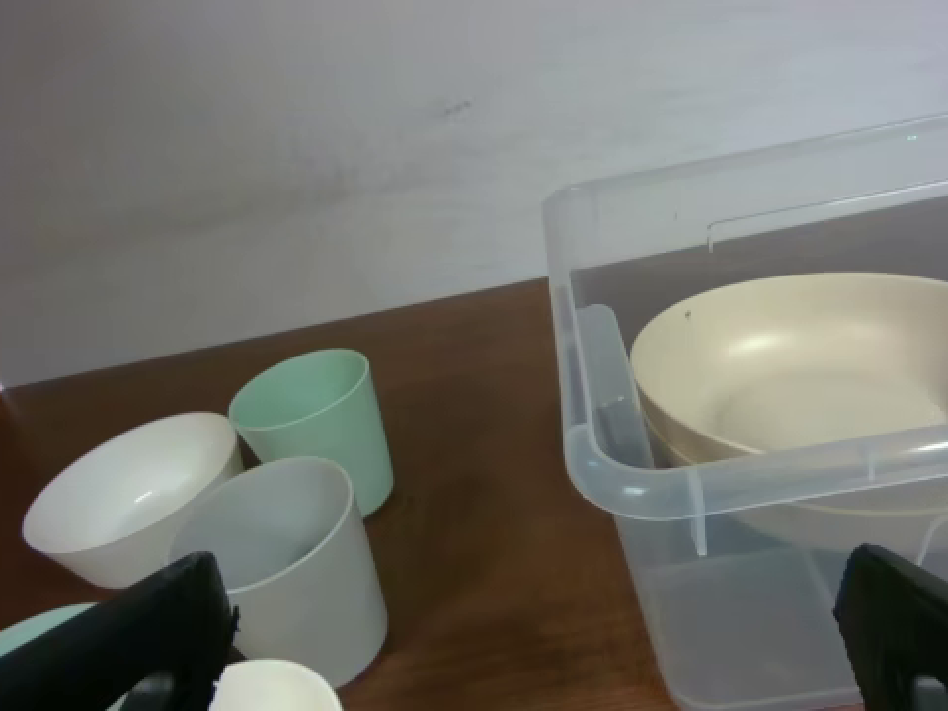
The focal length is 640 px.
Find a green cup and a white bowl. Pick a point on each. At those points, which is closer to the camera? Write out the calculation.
Green cup: at (291, 427), depth ≈ 31.5 cm
White bowl: at (107, 514), depth ≈ 39.7 cm
Comparison: 31.5 < 39.7
Answer: green cup
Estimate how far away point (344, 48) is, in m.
0.52
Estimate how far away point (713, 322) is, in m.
0.38
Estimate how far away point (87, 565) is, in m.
0.33
